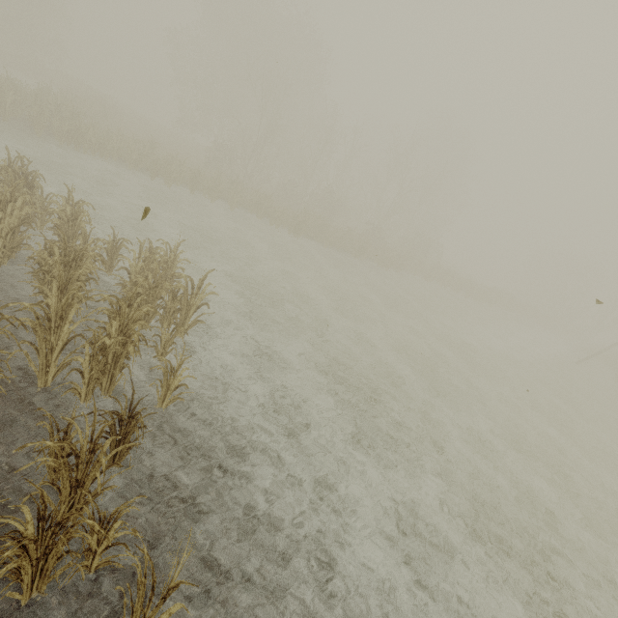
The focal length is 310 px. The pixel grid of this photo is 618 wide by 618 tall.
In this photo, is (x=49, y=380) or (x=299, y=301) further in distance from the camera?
(x=299, y=301)

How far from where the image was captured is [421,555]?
225 inches

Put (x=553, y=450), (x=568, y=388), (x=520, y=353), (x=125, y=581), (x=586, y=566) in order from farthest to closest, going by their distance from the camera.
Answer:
(x=520, y=353)
(x=568, y=388)
(x=553, y=450)
(x=586, y=566)
(x=125, y=581)

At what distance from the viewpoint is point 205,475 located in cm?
513

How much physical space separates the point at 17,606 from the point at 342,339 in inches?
395

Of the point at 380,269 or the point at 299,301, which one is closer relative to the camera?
the point at 299,301

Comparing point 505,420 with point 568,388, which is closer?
point 505,420

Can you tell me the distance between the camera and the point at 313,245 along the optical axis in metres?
23.1

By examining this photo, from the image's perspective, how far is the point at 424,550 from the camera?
5840 mm

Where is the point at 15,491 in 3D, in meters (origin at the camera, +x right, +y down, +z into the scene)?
(-3.68, 2.29, 3.88)

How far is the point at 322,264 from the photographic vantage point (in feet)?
65.7

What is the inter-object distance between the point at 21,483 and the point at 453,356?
651 inches

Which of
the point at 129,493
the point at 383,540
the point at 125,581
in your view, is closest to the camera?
the point at 125,581

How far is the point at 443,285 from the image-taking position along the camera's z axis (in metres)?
32.2

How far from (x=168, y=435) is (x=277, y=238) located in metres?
16.5

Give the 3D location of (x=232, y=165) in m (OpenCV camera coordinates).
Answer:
(-6.51, -12.16, 26.20)

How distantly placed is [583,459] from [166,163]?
84.1 feet

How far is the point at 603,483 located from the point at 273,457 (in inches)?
536

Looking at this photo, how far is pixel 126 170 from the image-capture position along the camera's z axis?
18.4m

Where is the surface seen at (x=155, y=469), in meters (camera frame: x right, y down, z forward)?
(-2.40, 2.53, 4.86)

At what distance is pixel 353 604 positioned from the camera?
14.9 ft

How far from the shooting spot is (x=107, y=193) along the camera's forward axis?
14039mm
